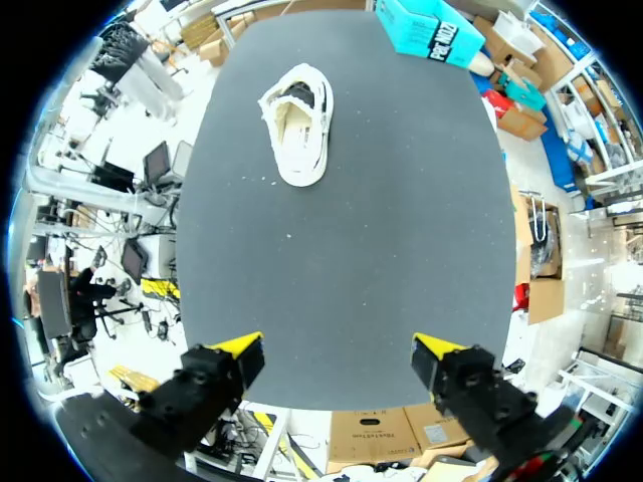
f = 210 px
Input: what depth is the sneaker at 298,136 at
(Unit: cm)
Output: 31.1 cm
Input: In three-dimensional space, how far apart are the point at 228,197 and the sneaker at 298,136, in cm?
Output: 16.4 cm
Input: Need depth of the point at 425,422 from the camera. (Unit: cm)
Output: 60.0 cm
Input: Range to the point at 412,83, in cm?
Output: 33.0 cm
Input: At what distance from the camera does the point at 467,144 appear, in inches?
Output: 12.8 in
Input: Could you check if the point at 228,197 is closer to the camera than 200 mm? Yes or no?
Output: no
